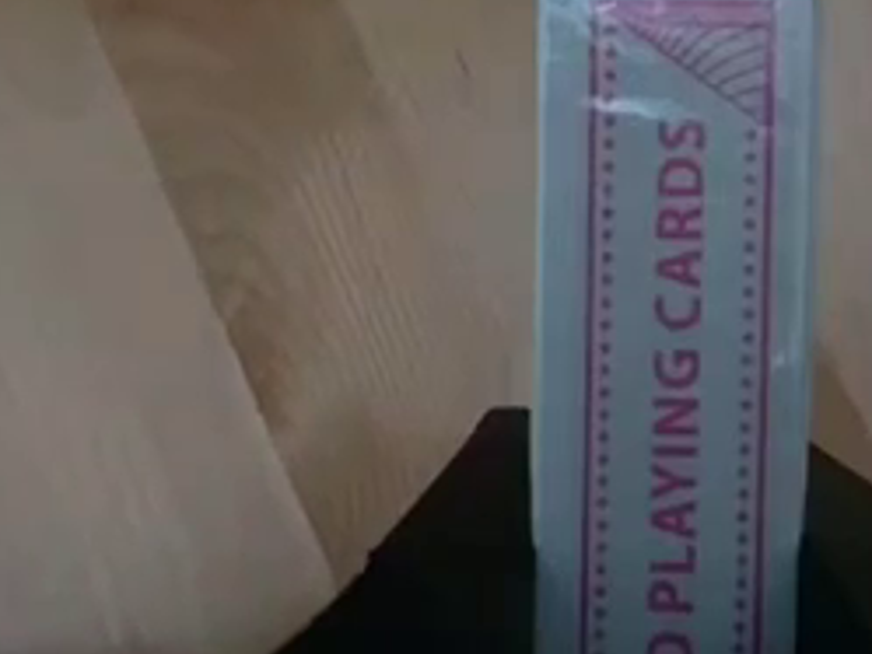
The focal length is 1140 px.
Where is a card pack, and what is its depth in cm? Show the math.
Position in the image: (670, 428)
Opposite edges: (533, 421), (806, 423)
Size in the image = sqrt((806 - 533)**2 + (423 - 421)**2) = 273 px
True size ~ 1.8 cm
Depth = focal length * true size / size in the image = 1140 * 1.8 / 273 = 7.5 cm
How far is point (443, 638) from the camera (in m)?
0.06
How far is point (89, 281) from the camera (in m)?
0.21
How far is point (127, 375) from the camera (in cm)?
20.3
